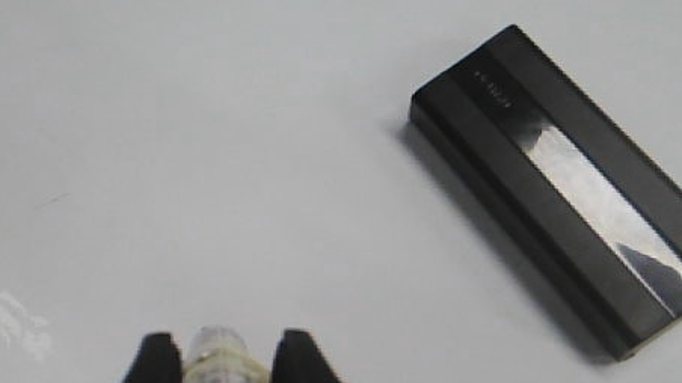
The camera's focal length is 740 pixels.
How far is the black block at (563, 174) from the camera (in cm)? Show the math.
Physical size ≈ 12.0 cm
Edge pixels: (470, 54), (677, 319)
Size in the image = sqrt((677 - 470)^2 + (319 - 54)^2) = 336 px
Depth = focal length * physical size / size in the image = 740 * 12.0 / 336 = 26.4 cm
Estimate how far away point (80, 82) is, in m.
0.375
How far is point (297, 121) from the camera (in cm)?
33.7
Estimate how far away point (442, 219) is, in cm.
30.6
